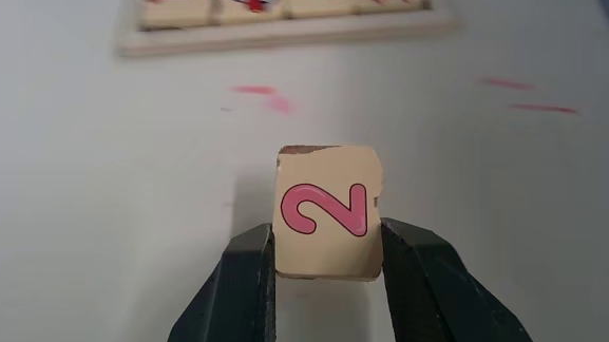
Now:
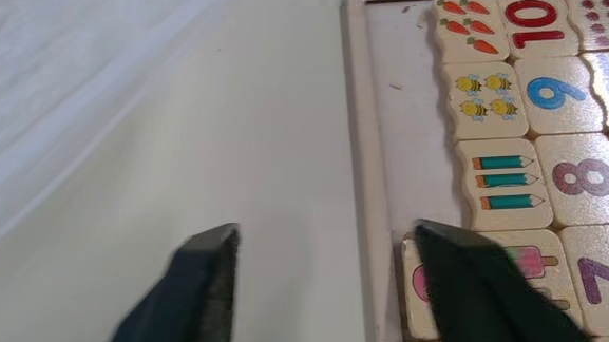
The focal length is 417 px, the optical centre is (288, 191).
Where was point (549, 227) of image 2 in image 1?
out of view
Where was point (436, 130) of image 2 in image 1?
out of view
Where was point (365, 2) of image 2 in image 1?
out of view
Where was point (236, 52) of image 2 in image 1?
out of view
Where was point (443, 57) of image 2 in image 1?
out of view
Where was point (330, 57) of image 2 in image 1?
out of view
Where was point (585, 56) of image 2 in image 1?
out of view
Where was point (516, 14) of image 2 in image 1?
out of view
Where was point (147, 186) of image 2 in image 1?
out of view
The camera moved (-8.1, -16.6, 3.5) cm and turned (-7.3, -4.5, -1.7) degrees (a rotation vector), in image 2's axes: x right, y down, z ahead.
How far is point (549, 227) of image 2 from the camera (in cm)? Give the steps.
In image 1: out of view, so can't triangulate
Estimated depth ≈ 14.1 cm
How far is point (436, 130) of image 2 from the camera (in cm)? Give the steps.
In image 1: out of view, so can't triangulate
Estimated depth ≈ 16.2 cm
